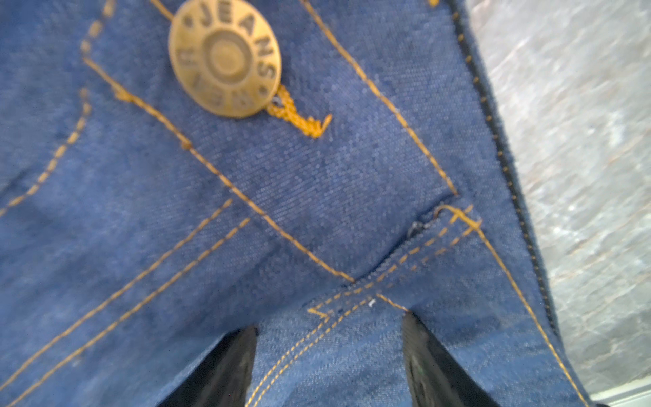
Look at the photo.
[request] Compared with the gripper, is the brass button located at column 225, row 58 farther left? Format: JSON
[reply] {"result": true}
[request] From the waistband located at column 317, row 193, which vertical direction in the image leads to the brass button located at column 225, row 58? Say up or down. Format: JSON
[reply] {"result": "up"}
